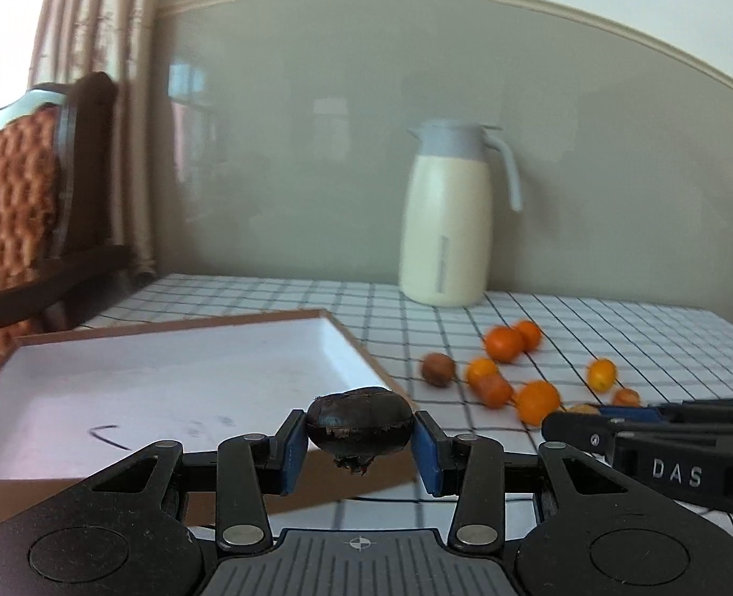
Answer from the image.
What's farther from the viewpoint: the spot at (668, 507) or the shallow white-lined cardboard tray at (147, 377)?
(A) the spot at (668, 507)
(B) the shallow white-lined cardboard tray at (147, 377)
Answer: (B) the shallow white-lined cardboard tray at (147, 377)
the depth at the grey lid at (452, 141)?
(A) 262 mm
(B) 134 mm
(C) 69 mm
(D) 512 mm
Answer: (D) 512 mm
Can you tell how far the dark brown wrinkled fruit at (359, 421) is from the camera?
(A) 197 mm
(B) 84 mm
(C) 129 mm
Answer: (C) 129 mm
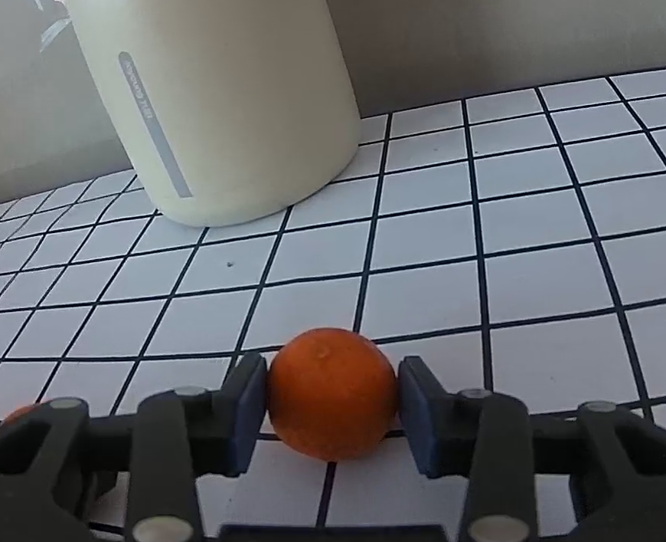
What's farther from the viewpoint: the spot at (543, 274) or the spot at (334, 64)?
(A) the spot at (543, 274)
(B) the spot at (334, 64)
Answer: (B) the spot at (334, 64)
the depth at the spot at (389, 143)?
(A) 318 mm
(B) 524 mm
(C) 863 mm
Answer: (A) 318 mm
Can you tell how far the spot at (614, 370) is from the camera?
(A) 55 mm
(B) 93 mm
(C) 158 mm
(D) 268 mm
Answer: (C) 158 mm
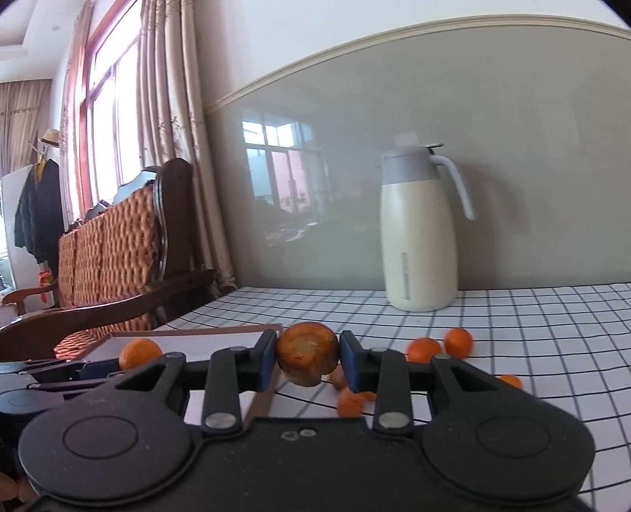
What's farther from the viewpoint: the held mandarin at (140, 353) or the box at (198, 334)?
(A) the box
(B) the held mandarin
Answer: (A) the box
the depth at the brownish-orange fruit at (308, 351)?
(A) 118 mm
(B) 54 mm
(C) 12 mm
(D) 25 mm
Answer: (A) 118 mm
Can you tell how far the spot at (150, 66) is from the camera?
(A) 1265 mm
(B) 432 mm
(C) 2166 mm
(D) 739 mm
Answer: (D) 739 mm
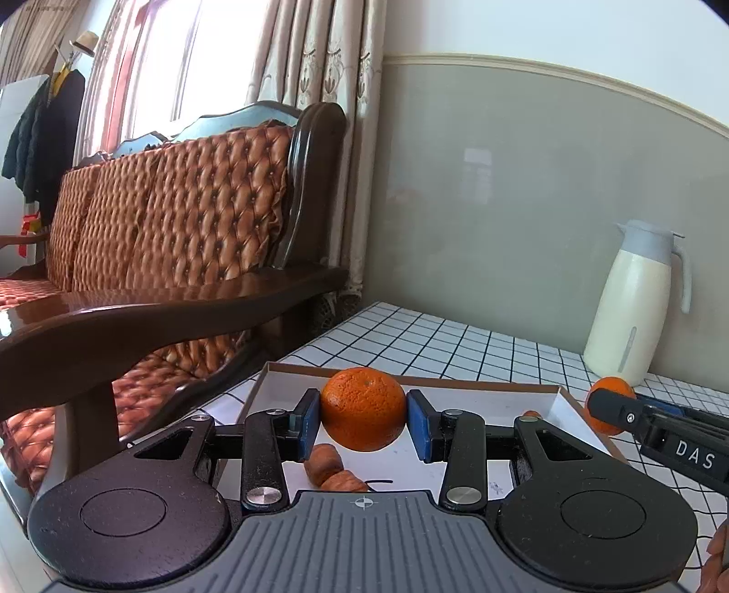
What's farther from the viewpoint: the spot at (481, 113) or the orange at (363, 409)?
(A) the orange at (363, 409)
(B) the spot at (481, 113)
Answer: (B) the spot at (481, 113)
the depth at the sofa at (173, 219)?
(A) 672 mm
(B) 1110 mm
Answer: (A) 672 mm
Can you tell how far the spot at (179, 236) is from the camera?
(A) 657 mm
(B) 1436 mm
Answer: (A) 657 mm
